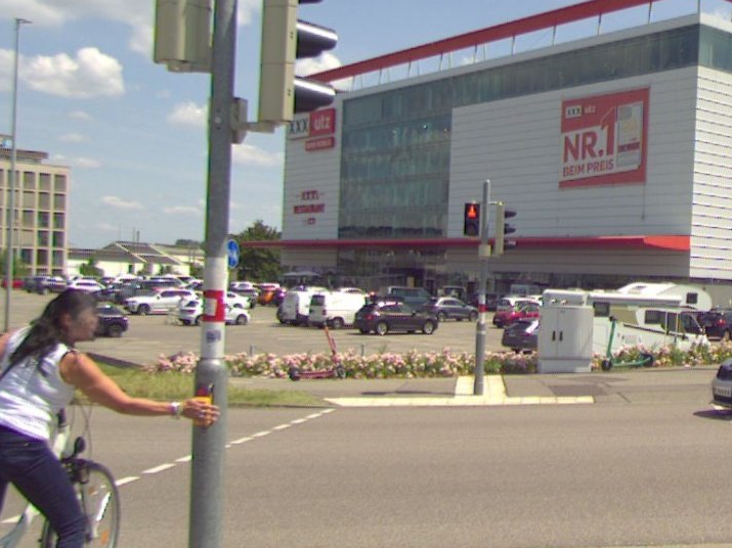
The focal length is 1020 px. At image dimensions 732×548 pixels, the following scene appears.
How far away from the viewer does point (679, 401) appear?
51.1 ft

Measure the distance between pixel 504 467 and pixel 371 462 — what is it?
4.31ft

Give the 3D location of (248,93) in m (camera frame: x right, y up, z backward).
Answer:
(-0.56, 0.86, -5.31)

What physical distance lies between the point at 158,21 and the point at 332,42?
2.71 ft

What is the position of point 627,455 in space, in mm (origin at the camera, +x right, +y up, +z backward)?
(2583, -1752, -9832)

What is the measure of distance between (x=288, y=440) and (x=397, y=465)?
248cm

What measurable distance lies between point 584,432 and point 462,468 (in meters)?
2.94

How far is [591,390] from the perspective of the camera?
56.1 ft

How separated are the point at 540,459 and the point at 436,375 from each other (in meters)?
11.1

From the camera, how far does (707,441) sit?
10676 millimetres

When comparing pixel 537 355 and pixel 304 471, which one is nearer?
pixel 304 471

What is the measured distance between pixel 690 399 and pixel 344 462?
7.98 meters

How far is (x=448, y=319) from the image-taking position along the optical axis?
68490 mm

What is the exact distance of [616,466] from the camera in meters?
9.17

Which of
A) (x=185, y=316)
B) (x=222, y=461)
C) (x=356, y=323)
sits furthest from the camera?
(x=185, y=316)

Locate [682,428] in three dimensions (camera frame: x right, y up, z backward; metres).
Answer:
(3.84, -1.84, -11.95)

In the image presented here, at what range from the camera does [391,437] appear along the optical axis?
1187 cm

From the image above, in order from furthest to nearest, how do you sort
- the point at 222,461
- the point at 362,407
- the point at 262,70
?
1. the point at 362,407
2. the point at 222,461
3. the point at 262,70

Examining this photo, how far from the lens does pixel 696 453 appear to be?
9.83m

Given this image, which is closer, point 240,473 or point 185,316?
point 240,473

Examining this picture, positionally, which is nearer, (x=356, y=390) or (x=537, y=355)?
(x=356, y=390)

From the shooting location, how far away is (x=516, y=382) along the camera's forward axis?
18.1m

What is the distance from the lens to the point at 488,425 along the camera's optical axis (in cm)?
1281
